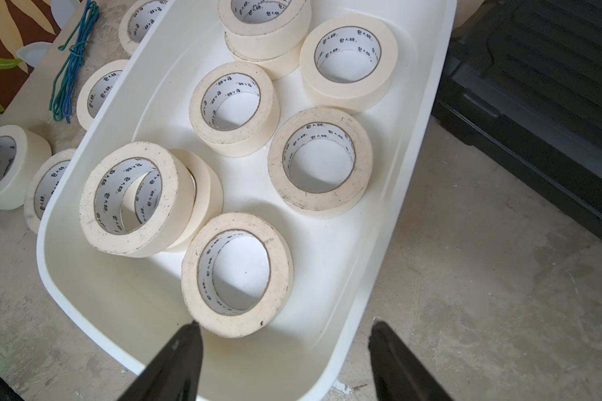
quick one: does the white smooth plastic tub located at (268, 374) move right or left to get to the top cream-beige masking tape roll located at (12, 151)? left
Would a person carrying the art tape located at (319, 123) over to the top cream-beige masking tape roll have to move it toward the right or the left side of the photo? left
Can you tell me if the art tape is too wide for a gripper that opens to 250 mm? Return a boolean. false
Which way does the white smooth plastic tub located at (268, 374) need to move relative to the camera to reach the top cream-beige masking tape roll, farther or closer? farther
